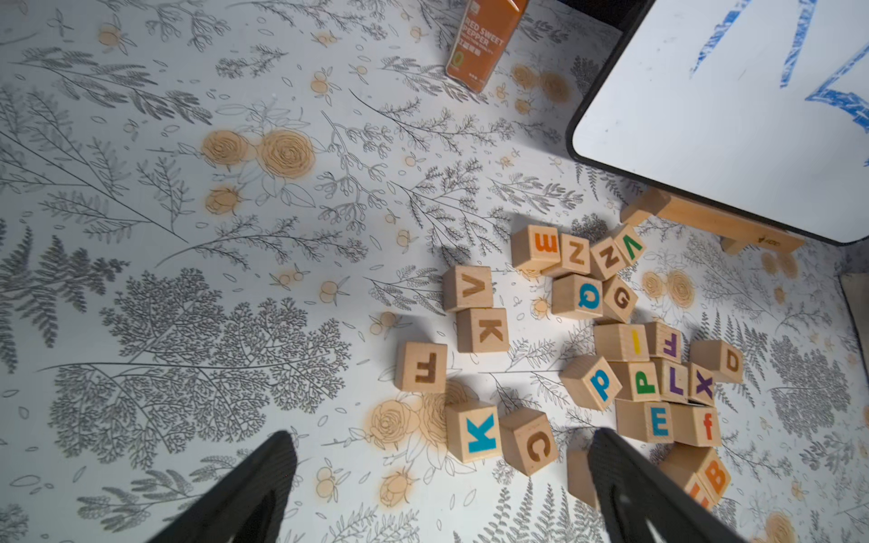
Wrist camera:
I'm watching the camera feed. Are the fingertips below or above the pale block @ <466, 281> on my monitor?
below

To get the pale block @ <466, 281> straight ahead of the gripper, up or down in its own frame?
down

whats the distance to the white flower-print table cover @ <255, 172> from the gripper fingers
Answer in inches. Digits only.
8.7

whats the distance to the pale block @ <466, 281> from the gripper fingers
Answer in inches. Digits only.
5.5

